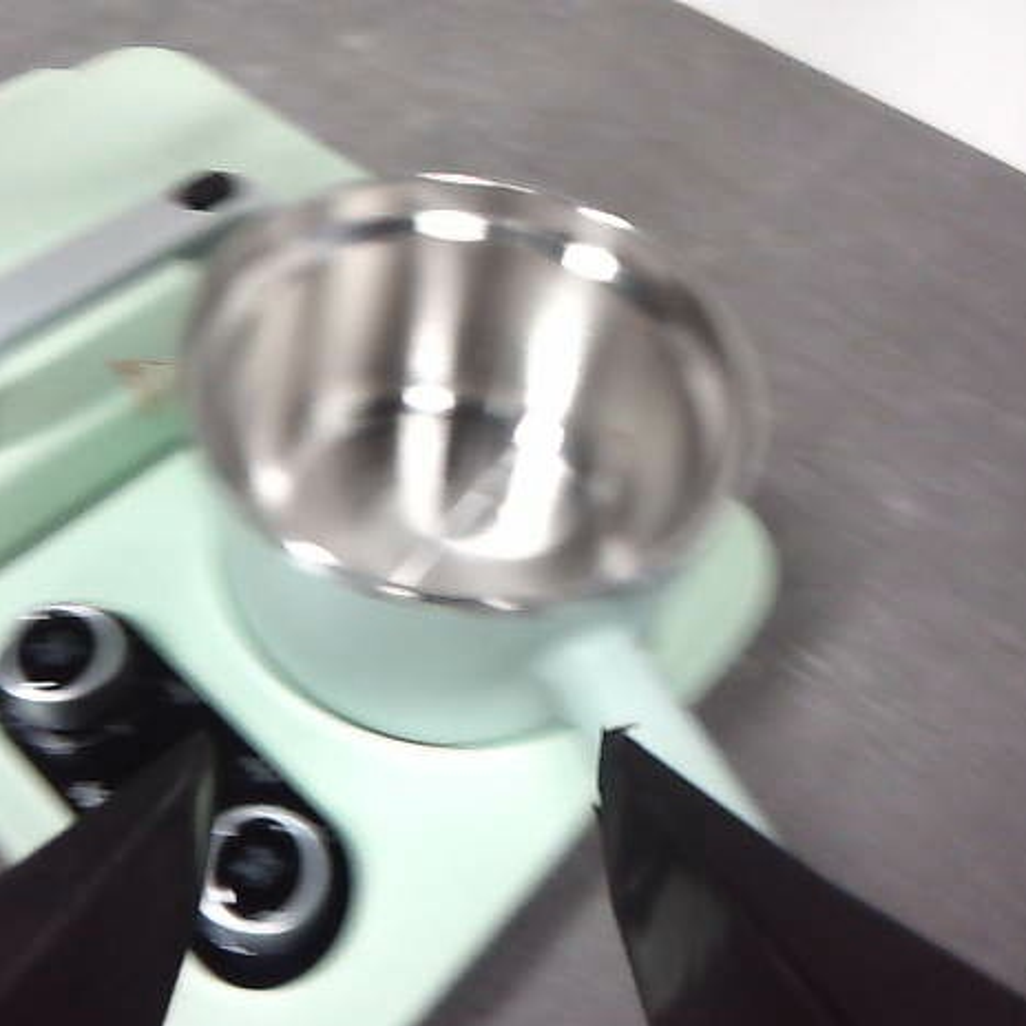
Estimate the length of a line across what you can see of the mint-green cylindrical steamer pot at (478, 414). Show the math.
Real size ≈ 17.1 cm
Opposite edges: (472, 178), (472, 744)
Size in the image = 744 - 178 = 566 px
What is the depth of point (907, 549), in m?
0.424
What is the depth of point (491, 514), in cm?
33.0
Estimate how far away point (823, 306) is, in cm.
50.7
